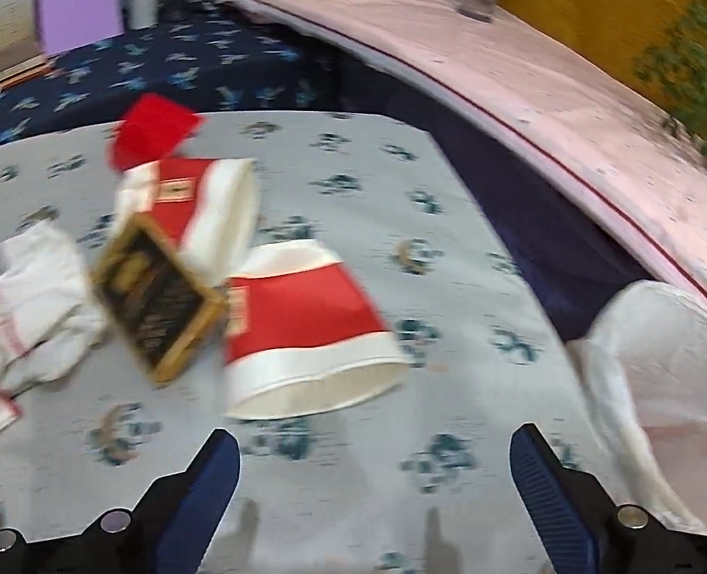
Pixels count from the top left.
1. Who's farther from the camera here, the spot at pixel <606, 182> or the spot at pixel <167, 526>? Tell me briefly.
Farther: the spot at pixel <606, 182>
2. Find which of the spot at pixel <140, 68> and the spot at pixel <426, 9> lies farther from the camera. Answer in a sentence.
The more distant is the spot at pixel <426, 9>.
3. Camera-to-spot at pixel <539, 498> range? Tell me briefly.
87 mm, roughly.
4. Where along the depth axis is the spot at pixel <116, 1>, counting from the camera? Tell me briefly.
Around 624 mm.
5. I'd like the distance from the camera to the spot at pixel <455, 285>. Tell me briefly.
290 mm.
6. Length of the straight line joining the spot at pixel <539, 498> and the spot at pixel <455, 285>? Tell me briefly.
~211 mm
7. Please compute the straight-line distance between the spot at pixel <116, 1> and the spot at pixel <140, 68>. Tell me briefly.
Close to 272 mm.
